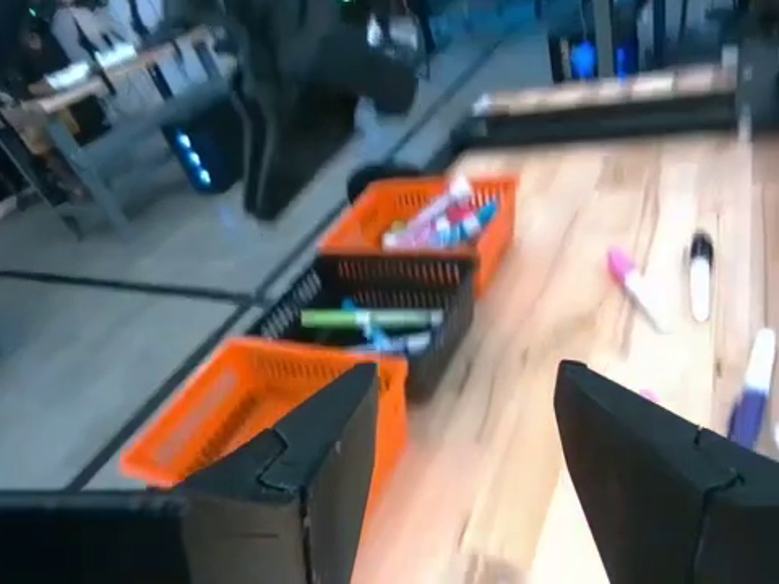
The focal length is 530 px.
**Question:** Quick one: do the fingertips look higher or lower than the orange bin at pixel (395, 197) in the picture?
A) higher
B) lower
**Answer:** B

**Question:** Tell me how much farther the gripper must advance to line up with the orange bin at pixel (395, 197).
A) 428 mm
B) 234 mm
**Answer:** A

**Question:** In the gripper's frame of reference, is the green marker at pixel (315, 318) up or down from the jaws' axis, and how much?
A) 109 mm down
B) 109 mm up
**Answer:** A

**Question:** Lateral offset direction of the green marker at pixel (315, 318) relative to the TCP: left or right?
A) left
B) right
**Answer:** A

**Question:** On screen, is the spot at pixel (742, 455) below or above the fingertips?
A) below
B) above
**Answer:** A

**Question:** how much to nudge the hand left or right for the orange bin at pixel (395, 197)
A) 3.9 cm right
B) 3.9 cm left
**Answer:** B

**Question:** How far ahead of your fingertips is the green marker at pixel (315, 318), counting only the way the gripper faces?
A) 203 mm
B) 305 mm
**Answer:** B

